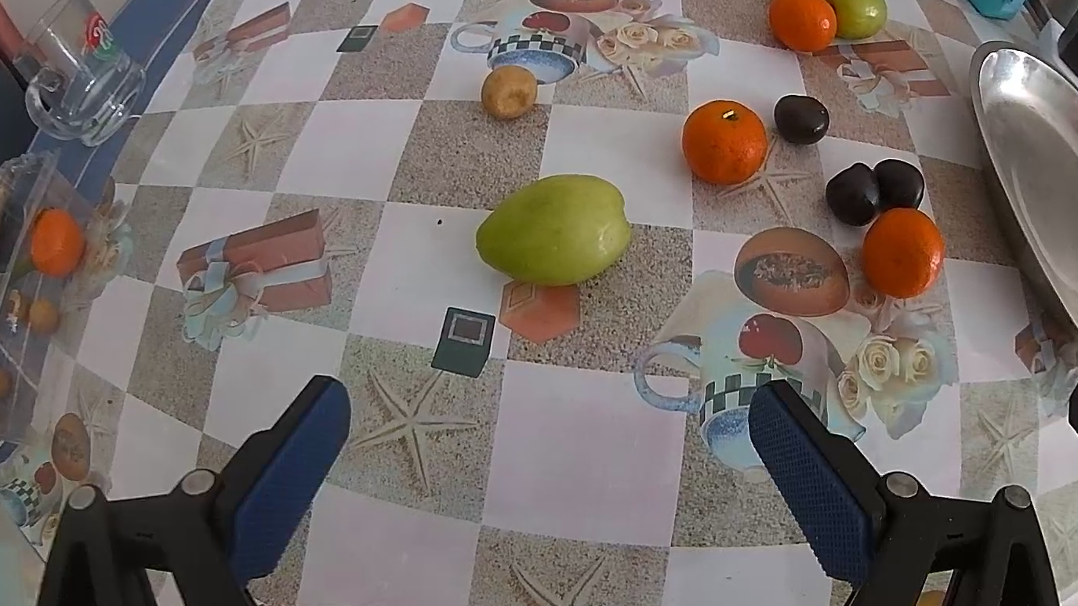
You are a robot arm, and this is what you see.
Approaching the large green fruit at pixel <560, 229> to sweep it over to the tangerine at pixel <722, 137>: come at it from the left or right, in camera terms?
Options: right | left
left
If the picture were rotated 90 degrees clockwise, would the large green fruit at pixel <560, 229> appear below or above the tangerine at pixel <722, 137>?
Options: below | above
above
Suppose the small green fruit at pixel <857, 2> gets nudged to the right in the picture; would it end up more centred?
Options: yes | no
no
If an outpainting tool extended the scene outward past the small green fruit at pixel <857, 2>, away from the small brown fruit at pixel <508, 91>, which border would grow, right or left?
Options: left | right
right
